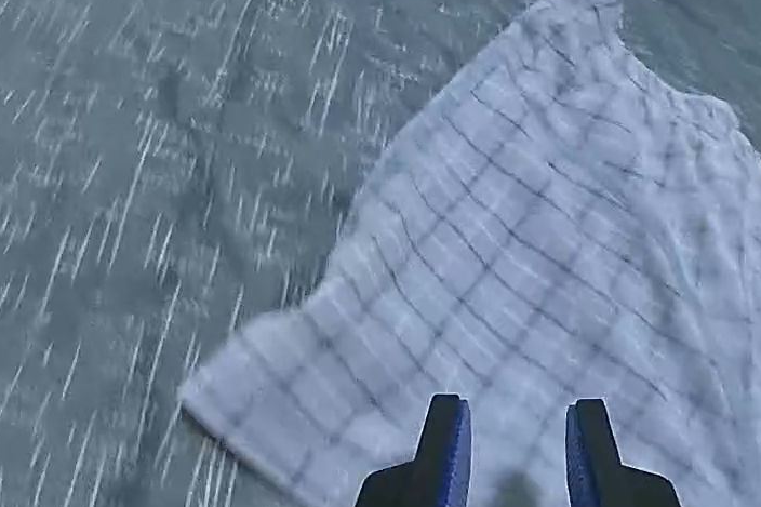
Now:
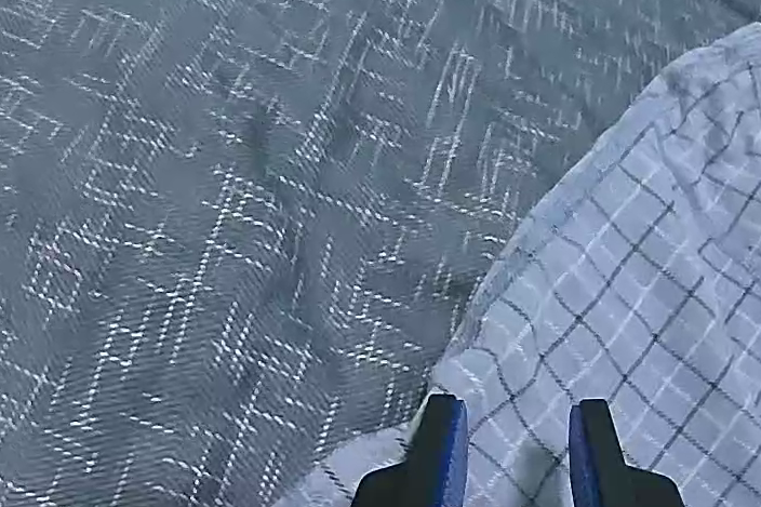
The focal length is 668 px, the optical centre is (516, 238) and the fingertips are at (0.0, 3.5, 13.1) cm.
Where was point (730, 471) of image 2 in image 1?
[588, 343]
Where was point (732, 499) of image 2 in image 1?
[593, 367]
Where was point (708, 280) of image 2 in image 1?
[557, 184]
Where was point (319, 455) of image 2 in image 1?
[231, 333]
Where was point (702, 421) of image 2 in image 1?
[559, 300]
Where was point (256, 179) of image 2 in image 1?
[171, 124]
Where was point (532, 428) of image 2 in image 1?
[412, 303]
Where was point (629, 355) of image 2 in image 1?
[489, 247]
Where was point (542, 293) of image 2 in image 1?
[410, 194]
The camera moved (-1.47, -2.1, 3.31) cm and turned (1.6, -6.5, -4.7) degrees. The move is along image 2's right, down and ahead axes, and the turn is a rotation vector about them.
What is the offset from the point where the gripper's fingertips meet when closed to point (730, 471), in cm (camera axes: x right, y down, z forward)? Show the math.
Match in image 1: (588, 343)
Lens distortion: too large to triangulate
Depth ≈ 16.0 cm
Right of the camera ≈ 5.6 cm
Down from the camera ≈ 6.1 cm
Offset = (right, down, depth) - fingertips = (5.6, 6.1, 16.0) - (0.0, 3.5, 13.1) = (5.6, 2.6, 2.9) cm
Is that point where the fingertips would close? no
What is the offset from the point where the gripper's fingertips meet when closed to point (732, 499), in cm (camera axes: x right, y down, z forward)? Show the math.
Match in image 1: (593, 367)
Lens distortion: too large to triangulate
Depth ≈ 15.6 cm
Right of the camera ≈ 5.6 cm
Down from the camera ≈ 6.7 cm
Offset = (right, down, depth) - fingertips = (5.6, 6.7, 15.6) - (0.0, 3.5, 13.1) = (5.6, 3.2, 2.5) cm
Is that point where the fingertips would close? no
